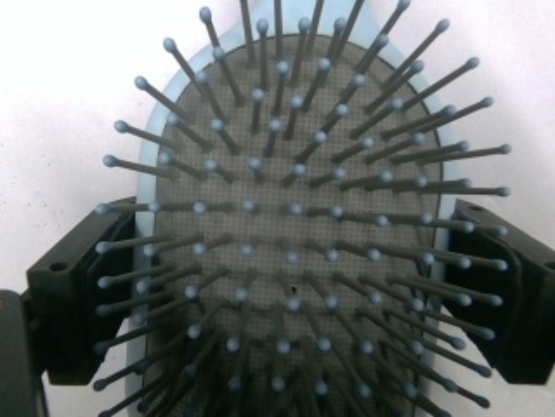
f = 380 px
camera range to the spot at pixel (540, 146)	138 millimetres.
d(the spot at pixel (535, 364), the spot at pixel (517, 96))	98 millimetres.
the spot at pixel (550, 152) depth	138 millimetres.
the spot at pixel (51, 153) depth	127 millimetres.
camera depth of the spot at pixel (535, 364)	76 millimetres.
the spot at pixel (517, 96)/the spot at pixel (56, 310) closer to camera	The spot at pixel (56, 310).
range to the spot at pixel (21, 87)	125 millimetres.
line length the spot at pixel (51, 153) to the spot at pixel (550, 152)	176 millimetres.
